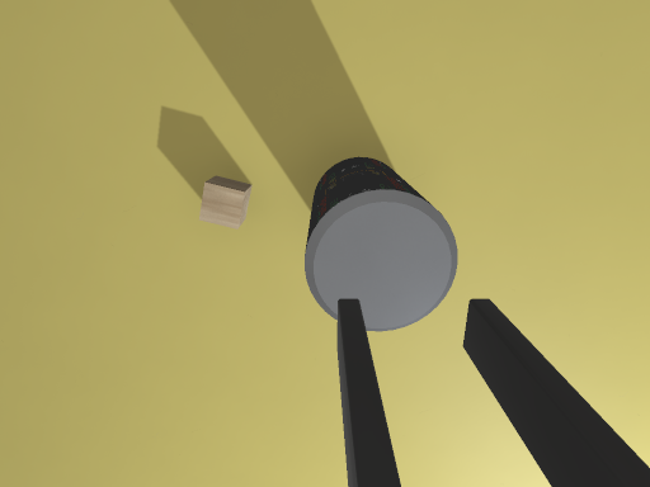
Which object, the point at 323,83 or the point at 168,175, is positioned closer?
the point at 323,83

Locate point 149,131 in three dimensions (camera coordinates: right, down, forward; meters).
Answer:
(-0.120, -0.077, 0.259)

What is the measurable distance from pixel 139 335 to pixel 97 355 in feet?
0.143

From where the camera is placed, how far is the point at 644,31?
23.7 cm

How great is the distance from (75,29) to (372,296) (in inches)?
9.80

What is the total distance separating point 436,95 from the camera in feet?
0.822

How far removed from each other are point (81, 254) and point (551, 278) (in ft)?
1.187

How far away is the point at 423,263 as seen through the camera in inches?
6.24

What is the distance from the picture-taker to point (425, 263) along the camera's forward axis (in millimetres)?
159

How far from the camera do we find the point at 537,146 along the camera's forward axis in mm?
261

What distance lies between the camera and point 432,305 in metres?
0.165

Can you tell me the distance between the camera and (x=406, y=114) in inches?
10.02

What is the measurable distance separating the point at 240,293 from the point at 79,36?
0.202 meters

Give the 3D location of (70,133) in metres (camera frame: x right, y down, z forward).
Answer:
(-0.174, -0.075, 0.259)

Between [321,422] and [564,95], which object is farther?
[321,422]

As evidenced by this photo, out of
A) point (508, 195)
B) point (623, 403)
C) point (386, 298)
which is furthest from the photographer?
point (623, 403)

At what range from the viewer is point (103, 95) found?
25.1 cm
